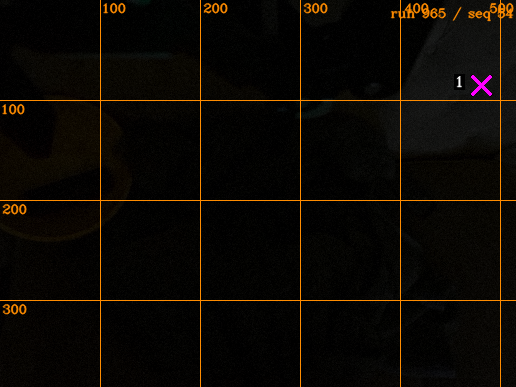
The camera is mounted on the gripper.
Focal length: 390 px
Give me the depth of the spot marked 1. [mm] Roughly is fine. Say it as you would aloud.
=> Seven hundred eighty-seven millimetres.
